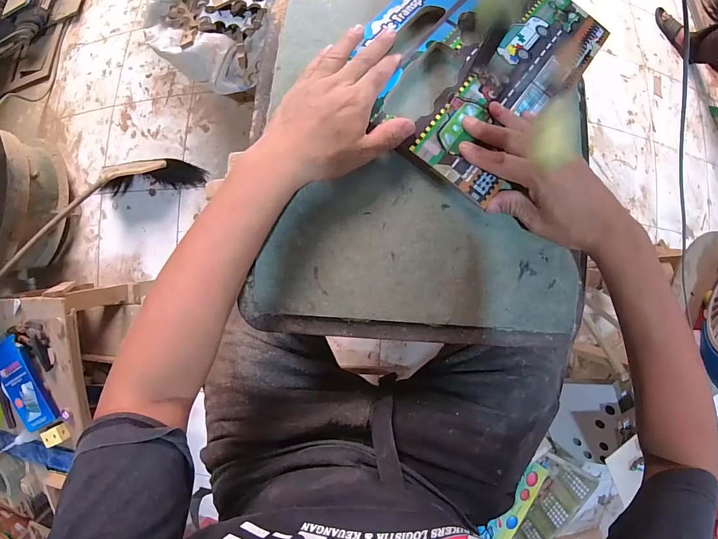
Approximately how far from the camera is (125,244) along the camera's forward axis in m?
1.060

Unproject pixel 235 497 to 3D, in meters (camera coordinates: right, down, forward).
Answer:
(-0.154, 0.278, 0.417)

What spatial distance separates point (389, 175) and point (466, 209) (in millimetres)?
83

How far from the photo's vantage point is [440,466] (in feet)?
1.388

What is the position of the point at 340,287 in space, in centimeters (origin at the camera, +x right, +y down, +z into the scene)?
(-1.8, 1.7, 38.2)

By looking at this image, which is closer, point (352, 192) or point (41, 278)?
point (352, 192)

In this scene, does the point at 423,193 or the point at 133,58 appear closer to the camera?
the point at 423,193

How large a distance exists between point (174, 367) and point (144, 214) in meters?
0.959

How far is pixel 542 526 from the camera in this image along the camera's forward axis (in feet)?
3.166

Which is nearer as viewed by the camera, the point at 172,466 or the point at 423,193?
the point at 172,466

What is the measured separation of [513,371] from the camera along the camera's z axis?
442 mm

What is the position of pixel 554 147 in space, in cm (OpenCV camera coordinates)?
(17.2, -11.2, 31.4)

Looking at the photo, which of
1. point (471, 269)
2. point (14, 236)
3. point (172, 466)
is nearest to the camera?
point (172, 466)

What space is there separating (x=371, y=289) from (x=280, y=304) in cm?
9.1

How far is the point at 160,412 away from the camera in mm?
267

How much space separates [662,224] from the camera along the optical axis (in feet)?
3.430

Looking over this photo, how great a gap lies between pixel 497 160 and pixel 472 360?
0.253 m

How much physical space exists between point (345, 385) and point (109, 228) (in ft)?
3.319

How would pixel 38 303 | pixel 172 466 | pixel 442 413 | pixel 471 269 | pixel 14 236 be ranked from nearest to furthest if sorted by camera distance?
pixel 172 466 → pixel 471 269 → pixel 442 413 → pixel 38 303 → pixel 14 236

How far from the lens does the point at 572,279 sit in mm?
381

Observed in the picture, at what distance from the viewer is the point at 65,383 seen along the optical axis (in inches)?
22.60

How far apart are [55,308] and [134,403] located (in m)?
0.488

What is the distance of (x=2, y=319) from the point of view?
0.569 metres
